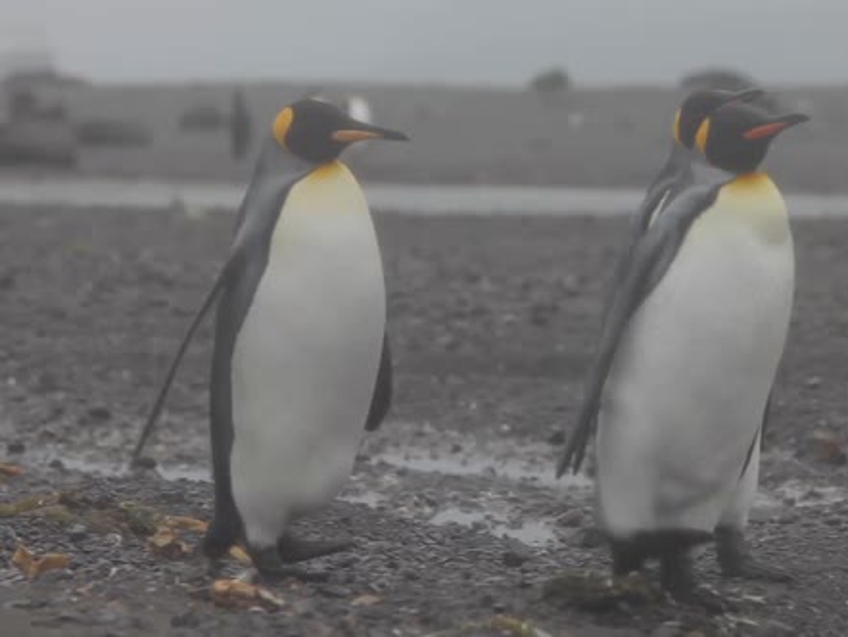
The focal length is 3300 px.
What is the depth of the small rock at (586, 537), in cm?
1028.1
